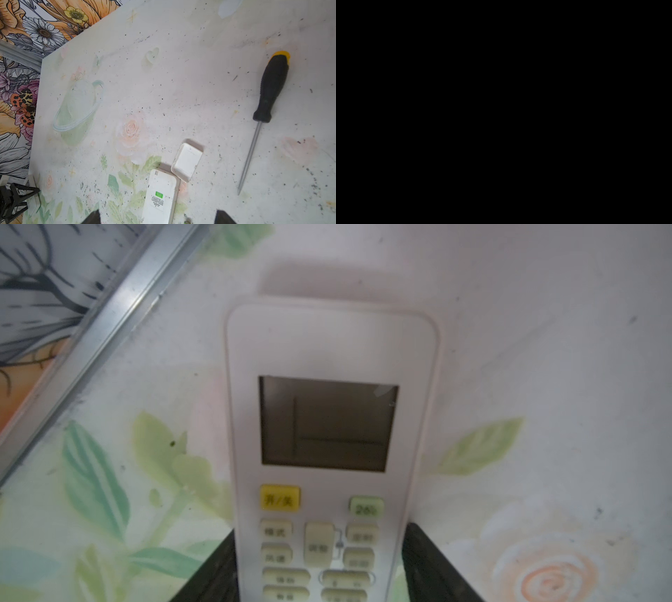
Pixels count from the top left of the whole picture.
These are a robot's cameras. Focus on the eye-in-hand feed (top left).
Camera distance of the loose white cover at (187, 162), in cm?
26.4 cm or so.
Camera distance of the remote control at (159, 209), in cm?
26.4 cm or so.
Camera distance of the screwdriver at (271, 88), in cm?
19.8 cm or so.
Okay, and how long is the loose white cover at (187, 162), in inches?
I'd guess 2.2 in.
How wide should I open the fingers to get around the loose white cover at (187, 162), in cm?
3.8 cm, roughly.
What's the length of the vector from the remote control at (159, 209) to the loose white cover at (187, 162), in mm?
About 89 mm apart.
